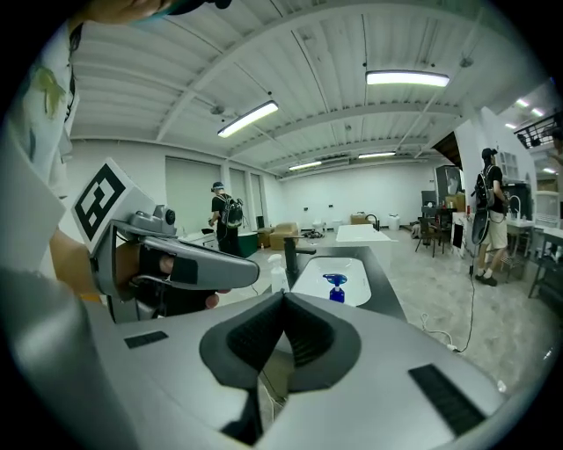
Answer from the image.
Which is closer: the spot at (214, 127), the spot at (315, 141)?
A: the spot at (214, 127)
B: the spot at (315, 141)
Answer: A
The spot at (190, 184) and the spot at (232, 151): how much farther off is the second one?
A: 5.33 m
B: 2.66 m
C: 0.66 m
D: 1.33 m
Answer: C
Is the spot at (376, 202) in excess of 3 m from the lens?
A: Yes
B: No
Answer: A
